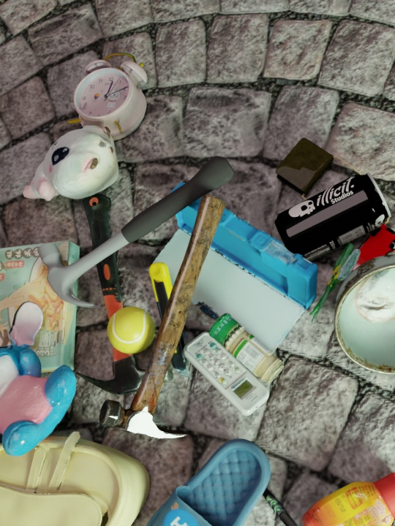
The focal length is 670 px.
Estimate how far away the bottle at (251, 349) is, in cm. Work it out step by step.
Edges: (215, 321), (278, 376)
Actual size across the view ≈ 11.6 cm
Size in pixels = √((278 - 215)² + (376 - 321)²) = 84 px
Depth = focal length × actual size / size in pixels = 670 × 11.6 / 84 = 92.5 cm
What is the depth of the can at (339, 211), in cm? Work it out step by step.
Edges: (283, 243), (382, 194)
Actual size across the view ≈ 15.4 cm
Size in pixels = √((382 - 283)² + (243 - 194)²) = 110 px
Depth = focal length × actual size / size in pixels = 670 × 15.4 / 110 = 93.8 cm
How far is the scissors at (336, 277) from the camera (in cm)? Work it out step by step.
Edges: (357, 249), (311, 321)
Actual size across the view ≈ 11.4 cm
Size in pixels = √((357 - 311)² + (321 - 249)²) = 85 px
Depth = focal length × actual size / size in pixels = 670 × 11.4 / 85 = 89.9 cm
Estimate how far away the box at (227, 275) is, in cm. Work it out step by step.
Edges: (175, 216), (312, 302)
Actual size across the view ≈ 23.0 cm
Size in pixels = √((312 - 175)² + (302 - 216)²) = 162 px
Depth = focal length × actual size / size in pixels = 670 × 23.0 / 162 = 95.1 cm
